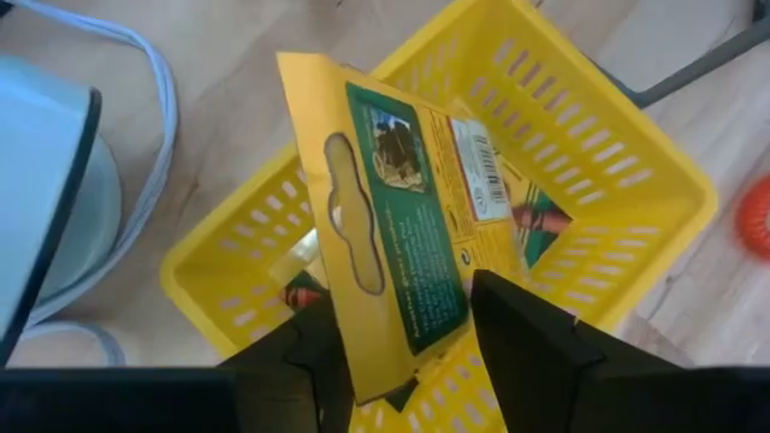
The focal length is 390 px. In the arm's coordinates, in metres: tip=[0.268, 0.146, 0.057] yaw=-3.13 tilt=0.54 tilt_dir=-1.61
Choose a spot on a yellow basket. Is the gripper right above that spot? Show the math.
Yellow basket: pixel (626, 143)
Spot straight below the gripper: (423, 288)
Error right in the picture ≈ 0.076 m
Error up in the picture ≈ 0.050 m
Picture right, in the arm's axes = (cos(yaw), sin(yaw)) = (cos(-3.13), sin(-3.13)) = (-1.000, -0.012)
Picture up, in the arm's axes = (-sin(yaw), cos(yaw)) = (0.012, -1.000)
Move = error right × picture right + error up × picture up = 0.076 × (-1.000, -0.012) + 0.050 × (0.012, -1.000) = (-0.075, -0.051) m
Goal = tip + move = (0.268, 0.146) + (-0.075, -0.051) = (0.193, 0.095) m
Length of the move = √((-0.075)² + (-0.051)²) = 0.091 m
Lined up (within 0.02 m)? 0.091 ≥ 0.02, so no
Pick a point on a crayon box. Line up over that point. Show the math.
Crayon box: pixel (403, 217)
Spot straight below the gripper: (423, 288)
Error right in the picture ≈ -0.007 m
Error up in the picture ≈ 0.015 m
Picture right, in the arm's axes = (cos(yaw), sin(yaw)) = (cos(-3.13), sin(-3.13)) = (-1.000, -0.012)
Picture up, in the arm's axes = (-sin(yaw), cos(yaw)) = (0.012, -1.000)
Move = error right × picture right + error up × picture up = -0.007 × (-1.000, -0.012) + 0.015 × (0.012, -1.000) = (0.007, -0.015) m
Goal = tip + move = (0.268, 0.146) + (0.007, -0.015) = (0.275, 0.131) m
Length of the move = √(0.007² + (-0.015)²) = 0.017 m
Lined up already (within 0.02 m)? 0.017 < 0.02, so yes
